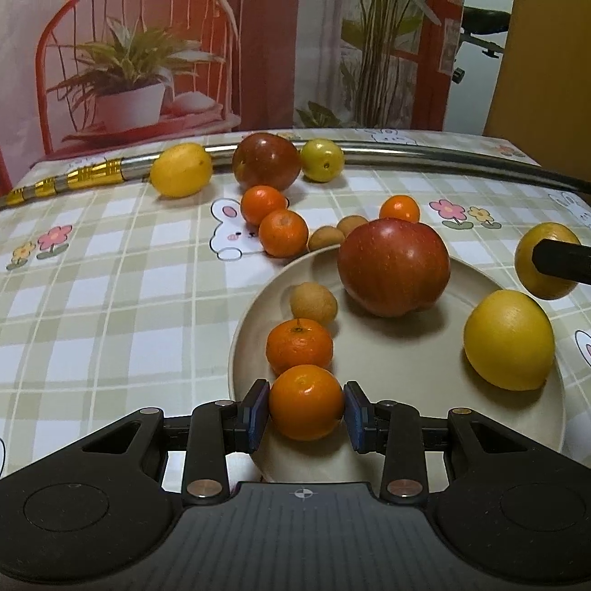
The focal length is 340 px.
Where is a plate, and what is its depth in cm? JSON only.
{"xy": [410, 360], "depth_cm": 19.6}
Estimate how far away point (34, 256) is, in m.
0.250
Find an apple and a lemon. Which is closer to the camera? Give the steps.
Apple: pixel (393, 263), depth ≈ 17.9 cm
Lemon: pixel (509, 333), depth ≈ 15.5 cm
Compare the depths: 15.5 < 17.9
Closer: lemon
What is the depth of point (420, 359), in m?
0.196
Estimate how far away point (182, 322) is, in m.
0.212
